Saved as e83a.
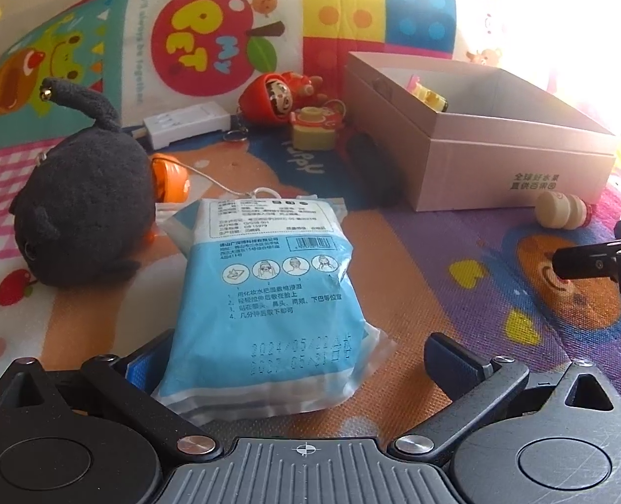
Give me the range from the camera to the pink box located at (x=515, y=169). 22.1 cm
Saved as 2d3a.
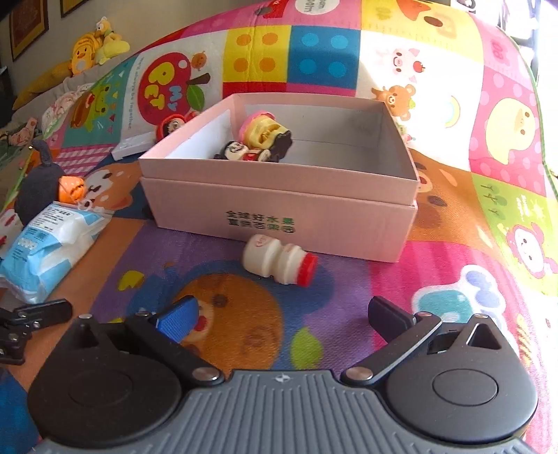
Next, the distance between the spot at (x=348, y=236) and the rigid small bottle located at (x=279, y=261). 4.9 cm
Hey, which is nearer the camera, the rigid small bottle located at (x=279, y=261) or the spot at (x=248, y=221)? The rigid small bottle located at (x=279, y=261)
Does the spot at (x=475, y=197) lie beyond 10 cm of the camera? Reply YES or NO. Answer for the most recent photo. YES
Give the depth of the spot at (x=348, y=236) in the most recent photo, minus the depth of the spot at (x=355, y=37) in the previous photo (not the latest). -20.4 cm
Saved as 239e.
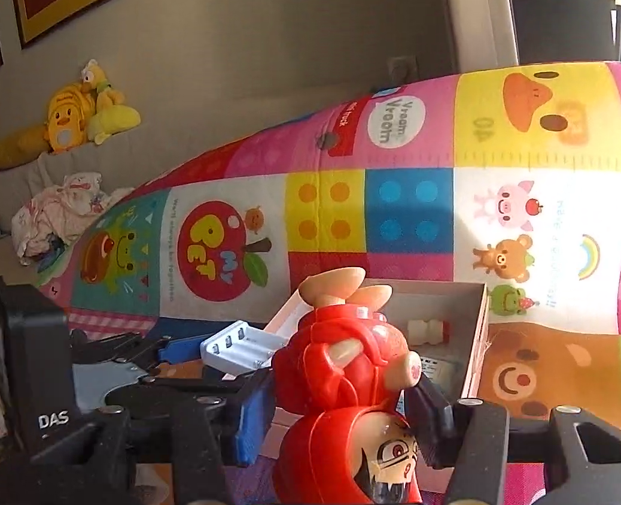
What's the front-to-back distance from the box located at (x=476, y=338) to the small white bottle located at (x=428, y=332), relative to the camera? 9.4 cm
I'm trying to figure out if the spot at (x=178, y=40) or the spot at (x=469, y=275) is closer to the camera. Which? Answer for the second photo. The spot at (x=469, y=275)
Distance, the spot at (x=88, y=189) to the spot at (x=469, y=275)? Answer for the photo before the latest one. 43.6 cm
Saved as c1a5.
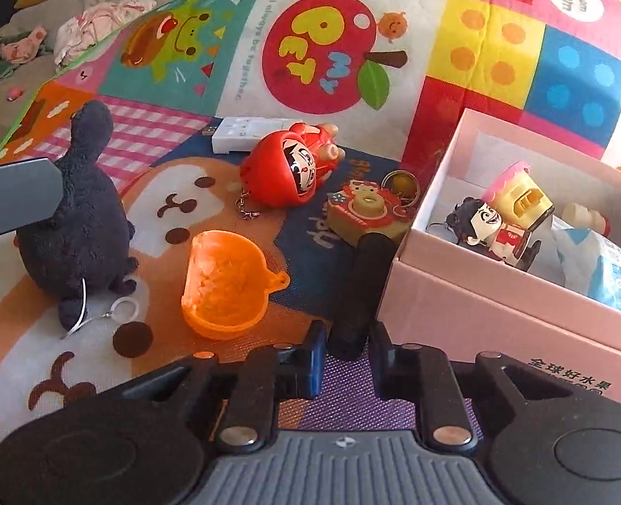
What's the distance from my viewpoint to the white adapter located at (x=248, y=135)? 29.8 cm
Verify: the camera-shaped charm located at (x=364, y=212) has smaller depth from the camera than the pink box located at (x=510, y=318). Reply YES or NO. NO
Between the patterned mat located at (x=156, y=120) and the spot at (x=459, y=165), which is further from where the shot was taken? The patterned mat located at (x=156, y=120)
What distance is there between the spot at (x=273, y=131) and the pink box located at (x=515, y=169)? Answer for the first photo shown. 21.2 cm
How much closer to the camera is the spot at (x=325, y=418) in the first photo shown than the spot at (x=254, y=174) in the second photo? 2.5 cm
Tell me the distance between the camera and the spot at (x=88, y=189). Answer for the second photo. 28.0 cm
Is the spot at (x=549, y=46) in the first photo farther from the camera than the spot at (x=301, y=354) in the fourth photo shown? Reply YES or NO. YES
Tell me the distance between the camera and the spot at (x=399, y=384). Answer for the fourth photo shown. 9.5 cm
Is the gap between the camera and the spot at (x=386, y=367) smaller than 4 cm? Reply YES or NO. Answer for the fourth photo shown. NO
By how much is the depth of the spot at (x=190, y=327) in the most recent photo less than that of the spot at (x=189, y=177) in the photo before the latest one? 44.9 cm
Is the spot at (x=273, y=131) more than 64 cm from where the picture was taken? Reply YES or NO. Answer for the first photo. NO
